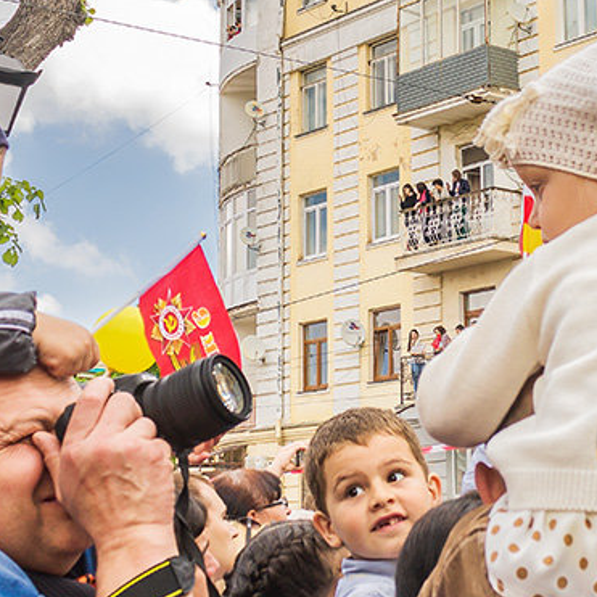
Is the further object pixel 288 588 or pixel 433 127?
pixel 433 127

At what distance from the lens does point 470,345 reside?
2050 mm

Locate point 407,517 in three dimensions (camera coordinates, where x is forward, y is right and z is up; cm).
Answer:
(382, 34, -69)

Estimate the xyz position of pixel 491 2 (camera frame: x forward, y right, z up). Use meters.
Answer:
(22.41, 3.62, 5.55)

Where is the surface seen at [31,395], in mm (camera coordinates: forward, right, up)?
(2164, -474, -171)

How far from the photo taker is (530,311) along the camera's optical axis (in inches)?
79.1

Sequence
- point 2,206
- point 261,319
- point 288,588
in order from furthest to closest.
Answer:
point 261,319, point 2,206, point 288,588

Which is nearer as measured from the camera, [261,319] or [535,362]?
[535,362]

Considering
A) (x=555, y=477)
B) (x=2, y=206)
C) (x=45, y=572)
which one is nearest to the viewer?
(x=555, y=477)

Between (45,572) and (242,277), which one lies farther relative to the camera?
(242,277)

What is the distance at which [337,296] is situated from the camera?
24.5m

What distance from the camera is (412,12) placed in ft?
78.2

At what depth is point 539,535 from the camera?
1798 mm

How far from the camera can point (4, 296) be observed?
2.33 m

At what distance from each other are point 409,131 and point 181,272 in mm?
16001

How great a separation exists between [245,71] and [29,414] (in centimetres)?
2607

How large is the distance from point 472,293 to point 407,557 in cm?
1967

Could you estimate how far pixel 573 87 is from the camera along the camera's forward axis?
2.15 metres

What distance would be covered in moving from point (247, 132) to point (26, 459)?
26421 mm

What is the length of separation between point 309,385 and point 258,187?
4.71 m

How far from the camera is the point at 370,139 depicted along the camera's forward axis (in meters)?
24.5

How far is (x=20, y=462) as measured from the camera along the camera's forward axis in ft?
6.81

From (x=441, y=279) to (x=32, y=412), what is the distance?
21.0 m
